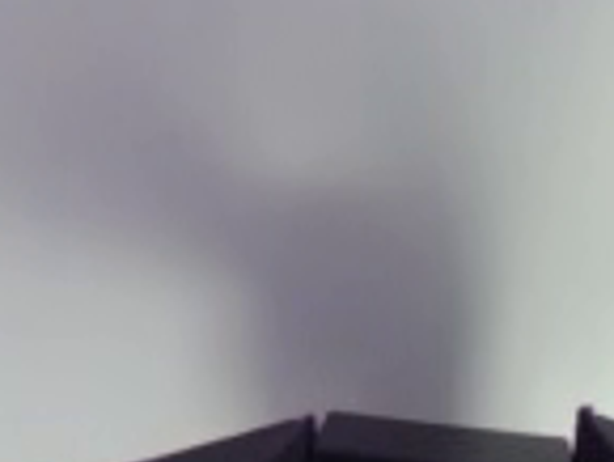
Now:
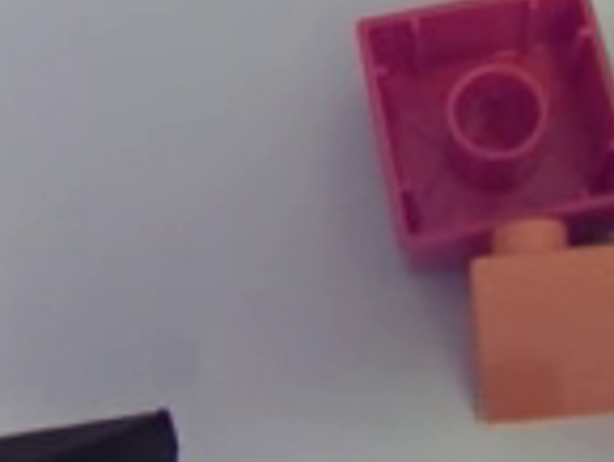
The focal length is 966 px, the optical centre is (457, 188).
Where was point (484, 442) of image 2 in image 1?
out of view
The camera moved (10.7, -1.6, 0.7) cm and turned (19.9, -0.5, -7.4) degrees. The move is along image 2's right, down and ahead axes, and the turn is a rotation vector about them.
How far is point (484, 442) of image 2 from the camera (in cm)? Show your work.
In image 1: out of view, so can't triangulate
Estimated depth ≈ 13.4 cm
